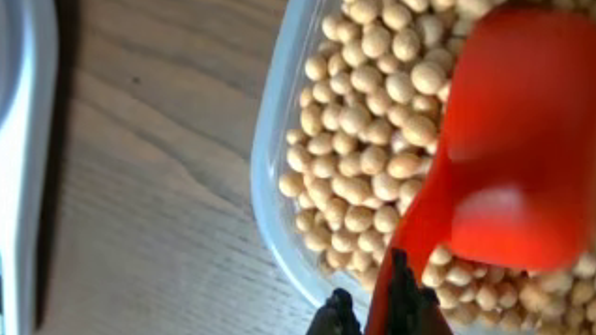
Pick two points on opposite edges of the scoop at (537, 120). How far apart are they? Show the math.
True size ≈ 5.7 cm
Opposite edges: (485, 262), (576, 16)
Apparent size = √((576 - 485)² + (262 - 16)²) = 262 px
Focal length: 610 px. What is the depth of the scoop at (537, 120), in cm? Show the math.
Depth = focal length × true size / apparent size = 610 × 5.7 / 262 = 13.3 cm
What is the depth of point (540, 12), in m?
0.135
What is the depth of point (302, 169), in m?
0.155
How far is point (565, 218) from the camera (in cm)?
12.5
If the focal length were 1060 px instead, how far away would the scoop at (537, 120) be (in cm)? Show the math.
Depth = focal length × true size / apparent size = 1060 × 5.7 / 262 = 23.1 cm
